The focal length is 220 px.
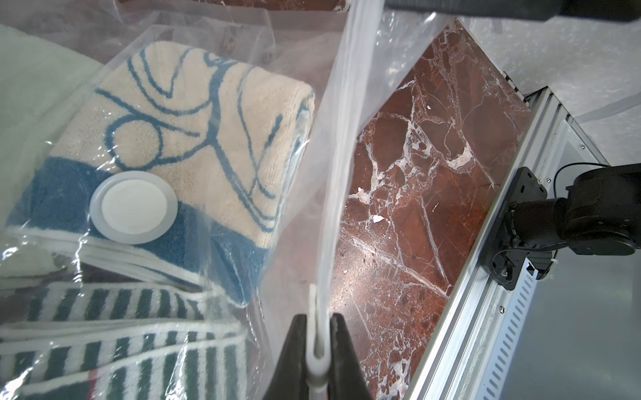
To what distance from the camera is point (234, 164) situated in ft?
0.61

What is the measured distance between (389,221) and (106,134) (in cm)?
29.8

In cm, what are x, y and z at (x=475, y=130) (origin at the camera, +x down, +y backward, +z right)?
(-11.0, -38.5, 26.9)

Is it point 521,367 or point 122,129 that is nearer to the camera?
point 122,129

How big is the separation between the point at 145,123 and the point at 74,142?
0.157 feet

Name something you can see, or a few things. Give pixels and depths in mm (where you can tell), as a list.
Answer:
- folded towel (194, 131): 191 mm
- vacuum bag (243, 27)
- white slider clip (316, 350): 75 mm
- pale green towel (34, 86)
- green-and-white striped towel (103, 333)
- round white valve cap (133, 207): 169 mm

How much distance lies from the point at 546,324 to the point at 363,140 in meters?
0.41

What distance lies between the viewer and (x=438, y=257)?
1.041 feet

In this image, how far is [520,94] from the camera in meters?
0.47

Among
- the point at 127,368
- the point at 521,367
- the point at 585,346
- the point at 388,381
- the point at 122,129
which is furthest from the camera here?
the point at 585,346

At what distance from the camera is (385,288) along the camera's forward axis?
28.3cm

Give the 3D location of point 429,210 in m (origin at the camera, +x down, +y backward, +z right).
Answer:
(0.017, -0.325, 0.160)

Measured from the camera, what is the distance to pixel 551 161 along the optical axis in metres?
0.43

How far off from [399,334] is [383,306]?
0.125 feet

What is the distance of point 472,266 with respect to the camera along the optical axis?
0.33m

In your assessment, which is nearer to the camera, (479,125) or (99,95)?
(99,95)

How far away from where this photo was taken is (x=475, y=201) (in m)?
0.36

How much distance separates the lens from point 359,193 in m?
0.29
